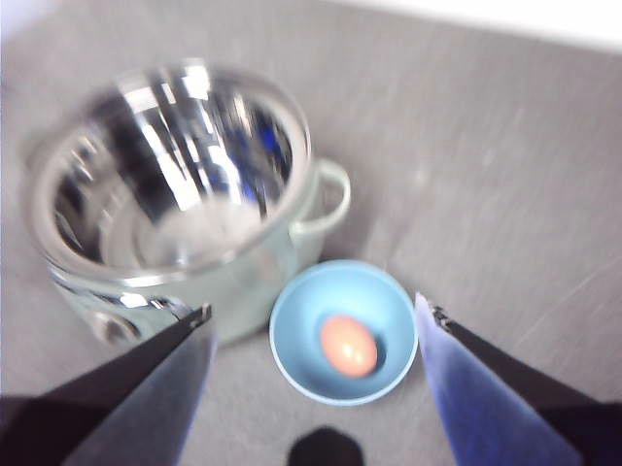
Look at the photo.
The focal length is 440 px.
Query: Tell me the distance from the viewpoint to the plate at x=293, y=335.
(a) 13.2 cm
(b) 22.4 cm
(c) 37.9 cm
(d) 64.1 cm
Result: (c) 37.9 cm
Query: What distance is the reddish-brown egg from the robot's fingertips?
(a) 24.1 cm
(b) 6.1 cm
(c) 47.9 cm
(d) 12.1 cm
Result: (a) 24.1 cm
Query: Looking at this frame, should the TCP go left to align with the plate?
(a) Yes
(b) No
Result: (a) Yes
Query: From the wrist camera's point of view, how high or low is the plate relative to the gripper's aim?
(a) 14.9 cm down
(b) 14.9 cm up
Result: (a) 14.9 cm down
